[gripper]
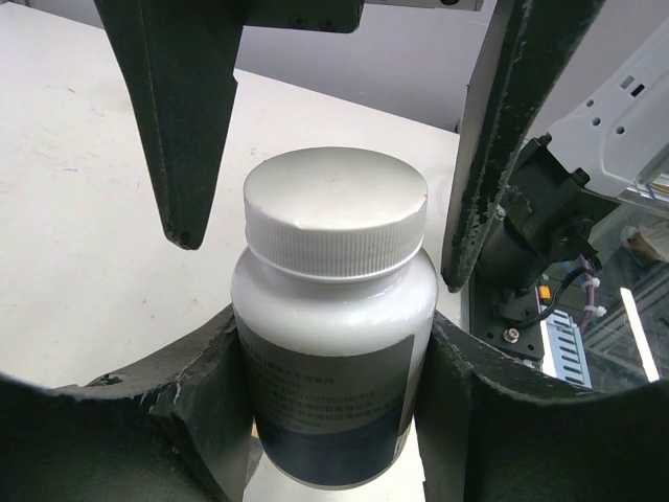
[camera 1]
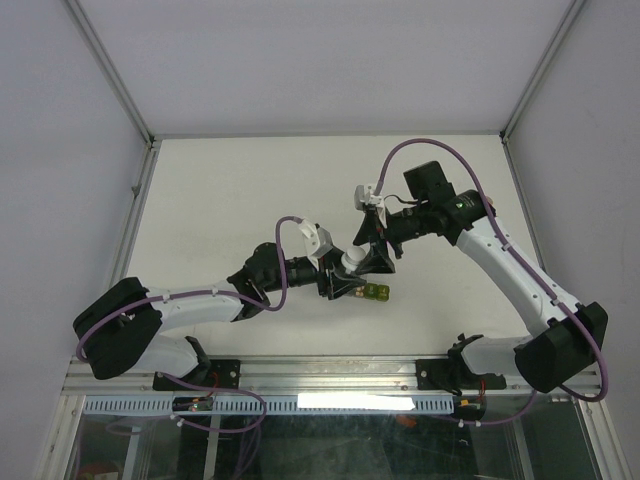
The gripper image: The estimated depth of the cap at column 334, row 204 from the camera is 8 centimetres.
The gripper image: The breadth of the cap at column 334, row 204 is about 4 centimetres.
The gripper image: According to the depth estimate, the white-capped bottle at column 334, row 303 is 8 centimetres from the camera.
